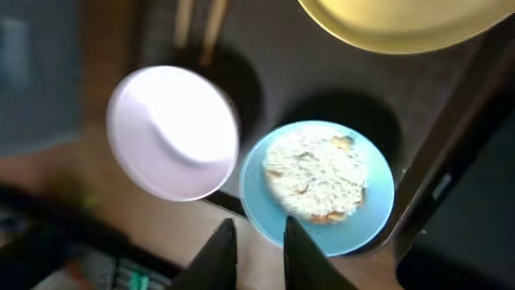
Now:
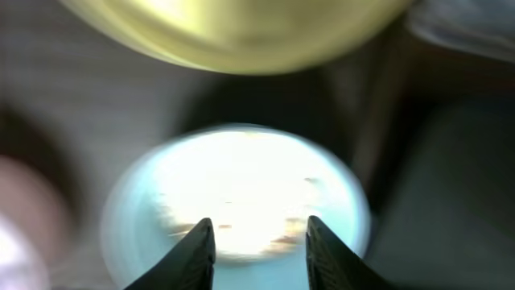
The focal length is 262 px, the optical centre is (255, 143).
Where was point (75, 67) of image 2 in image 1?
[274, 33]
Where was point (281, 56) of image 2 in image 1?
[414, 46]
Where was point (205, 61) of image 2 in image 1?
[360, 41]
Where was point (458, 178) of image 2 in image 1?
out of view
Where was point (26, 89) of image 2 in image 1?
[242, 43]
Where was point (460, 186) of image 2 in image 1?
out of view
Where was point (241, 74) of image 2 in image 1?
[380, 55]
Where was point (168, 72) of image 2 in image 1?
[330, 45]
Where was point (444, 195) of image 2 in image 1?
out of view
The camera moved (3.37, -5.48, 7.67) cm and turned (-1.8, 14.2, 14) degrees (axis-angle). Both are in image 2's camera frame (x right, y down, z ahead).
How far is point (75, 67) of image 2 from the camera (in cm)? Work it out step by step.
In image 1: (274, 33)
Lens distortion: small
Corrected for the turn = (274, 33) rotated by (1.8, -14.2, -14) degrees = (179, 27)
Shift in x = 179 - 75 = 104 px
Pixels from centre = 179 - 255 = -76 px
Depth = (focal length * move right - pixels from centre * move ahead) / shift = (262 * 3.37 - (-76) * 7.67) / 104 = (882.94 - (-582.92)) / 104 = 1465.86 / 104 = 14.1 cm
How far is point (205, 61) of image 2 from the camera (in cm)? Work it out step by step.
In image 1: (360, 41)
Lens distortion: small
Corrected for the turn = (360, 41) rotated by (1.8, -14.2, -14) degrees = (265, 23)
Shift in x = 265 - 205 = 60 px
Pixels from centre = 265 - 255 = 10 px
Depth = (focal length * move right - pixels from centre * move ahead) / shift = (262 * 3.37 - 10 * 7.67) / 60 = (882.94 - 76.7) / 60 = 806.24 / 60 = 13.4 cm
